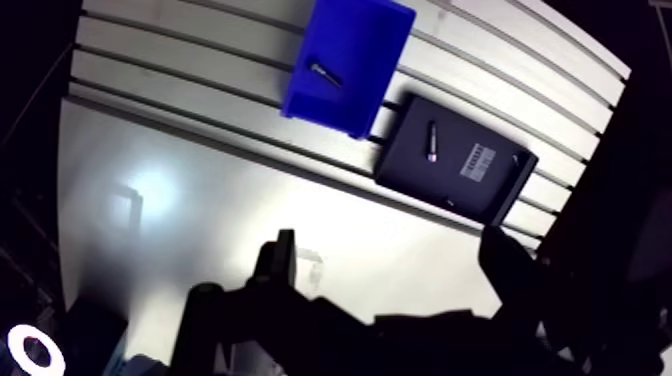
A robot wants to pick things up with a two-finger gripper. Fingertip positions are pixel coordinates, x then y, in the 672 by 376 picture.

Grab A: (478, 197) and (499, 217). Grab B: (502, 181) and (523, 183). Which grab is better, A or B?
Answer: B

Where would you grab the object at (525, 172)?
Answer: [[499, 168], [541, 163]]

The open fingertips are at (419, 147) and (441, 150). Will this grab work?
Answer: Yes

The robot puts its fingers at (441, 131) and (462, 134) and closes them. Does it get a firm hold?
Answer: No

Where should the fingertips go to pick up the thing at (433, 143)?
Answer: [[419, 140], [443, 141]]

